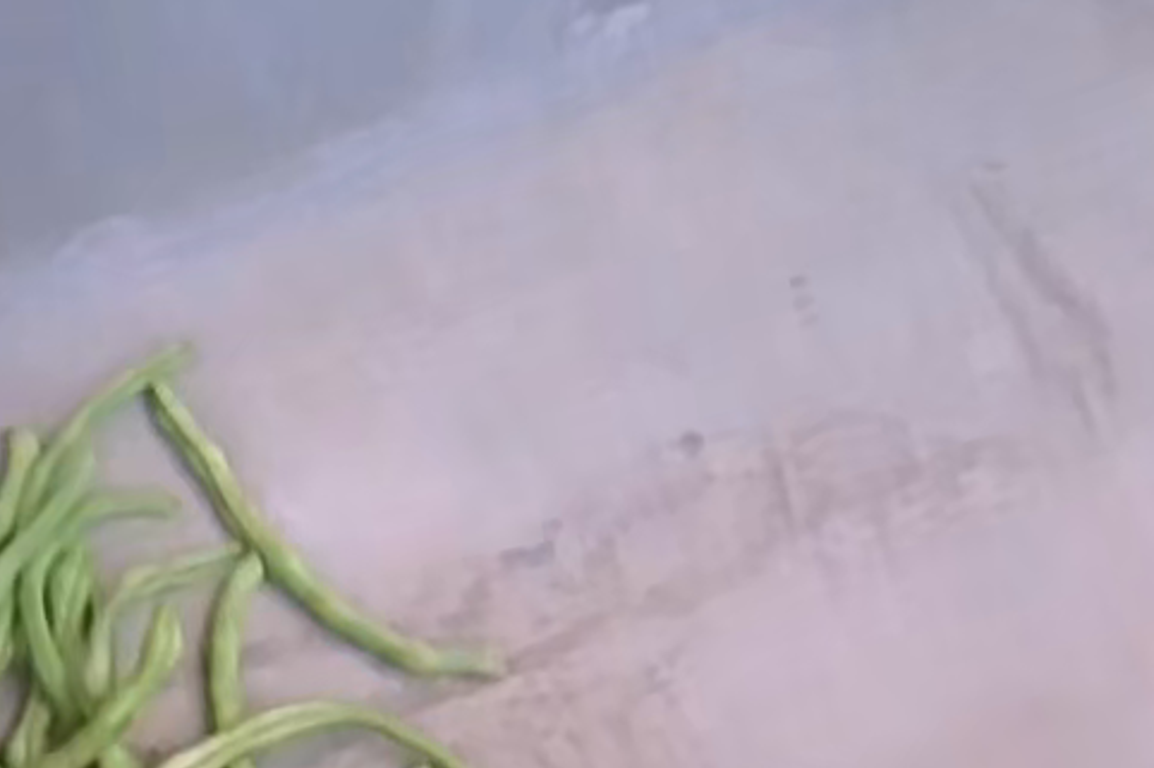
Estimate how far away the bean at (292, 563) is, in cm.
61.3
